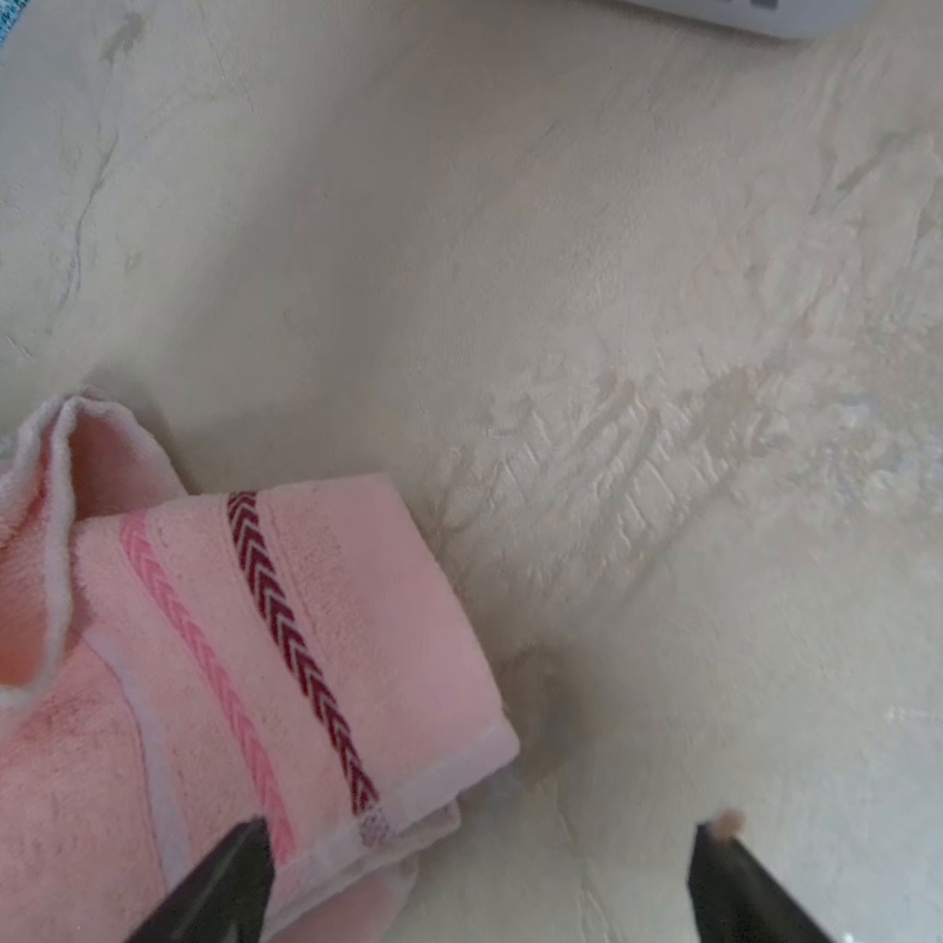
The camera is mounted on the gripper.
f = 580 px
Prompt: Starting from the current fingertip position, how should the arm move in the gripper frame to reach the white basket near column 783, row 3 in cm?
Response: right: 7.2; up: 11.8; forward: 10.1

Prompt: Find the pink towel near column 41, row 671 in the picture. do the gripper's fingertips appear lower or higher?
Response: lower

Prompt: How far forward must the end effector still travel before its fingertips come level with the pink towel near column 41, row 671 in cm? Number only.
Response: 4.4

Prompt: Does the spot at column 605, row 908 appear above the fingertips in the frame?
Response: no

